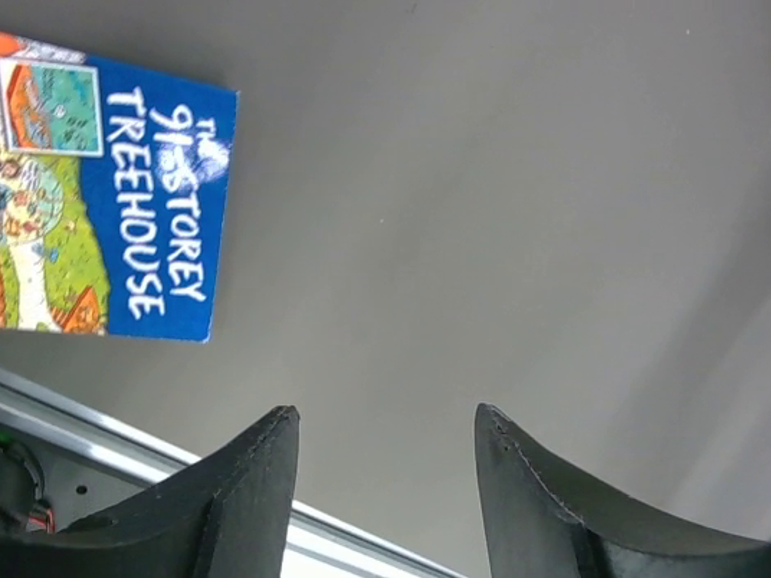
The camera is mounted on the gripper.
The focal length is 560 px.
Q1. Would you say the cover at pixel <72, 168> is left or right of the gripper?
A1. left

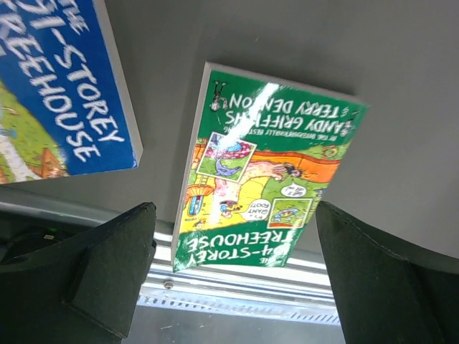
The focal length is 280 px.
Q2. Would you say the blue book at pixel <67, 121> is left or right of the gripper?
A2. left

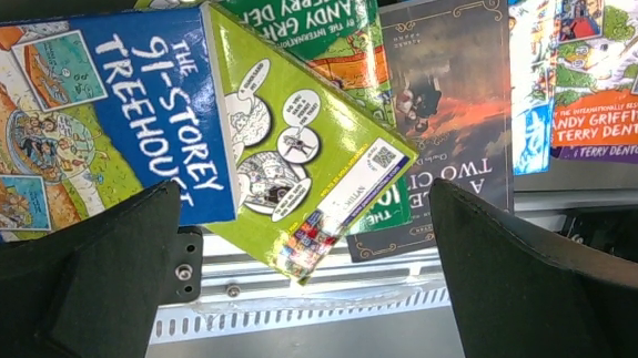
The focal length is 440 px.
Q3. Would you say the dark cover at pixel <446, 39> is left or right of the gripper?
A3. right

